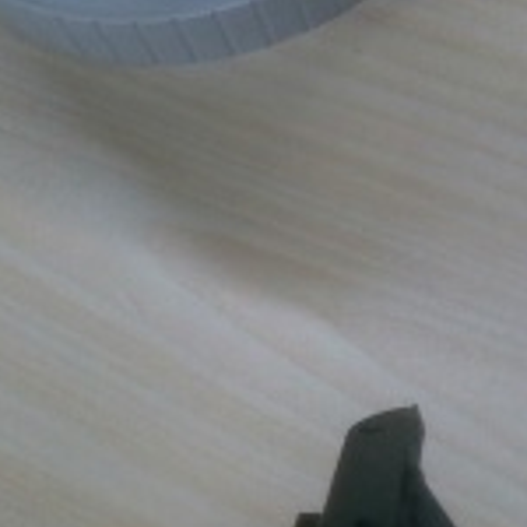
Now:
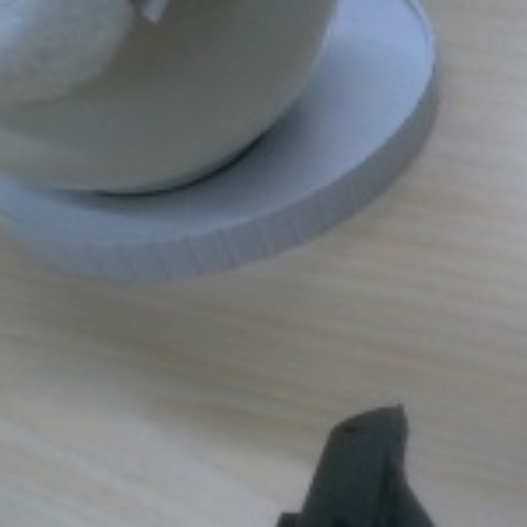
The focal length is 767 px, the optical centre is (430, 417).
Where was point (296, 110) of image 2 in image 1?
out of view
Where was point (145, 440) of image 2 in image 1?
[140, 269]
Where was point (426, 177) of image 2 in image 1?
out of view
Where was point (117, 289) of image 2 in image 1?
[97, 72]
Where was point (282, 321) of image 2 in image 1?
[284, 134]
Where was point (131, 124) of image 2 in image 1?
out of view
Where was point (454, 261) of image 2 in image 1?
[483, 71]
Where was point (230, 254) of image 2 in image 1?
[224, 40]
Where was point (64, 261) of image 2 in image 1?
[33, 30]
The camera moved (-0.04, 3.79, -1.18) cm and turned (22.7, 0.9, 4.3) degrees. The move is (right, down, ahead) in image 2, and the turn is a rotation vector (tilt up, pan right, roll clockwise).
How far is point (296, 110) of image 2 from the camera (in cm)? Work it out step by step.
Match in image 1: out of view, so can't triangulate
Depth by eye ≈ 24.5 cm
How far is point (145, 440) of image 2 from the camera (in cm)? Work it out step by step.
Match in image 1: (140, 269)
Lens distortion: small
Corrected for the turn = (140, 269) rotated by (-22.7, -0.9, -4.3) degrees = (125, 600)
Disparity in y = 600 − 440 = 160 px
Pixels from centre = 600 − 417 = 183 px
Depth = (focal length × move down − pixels from centre × move ahead) ÷ disparity = (767 × 3.79 − 183 × (-1.18)) ÷ 160 = (2906.93 − (-215.94)) ÷ 160 = 3122.87 ÷ 160 = 19.5 cm
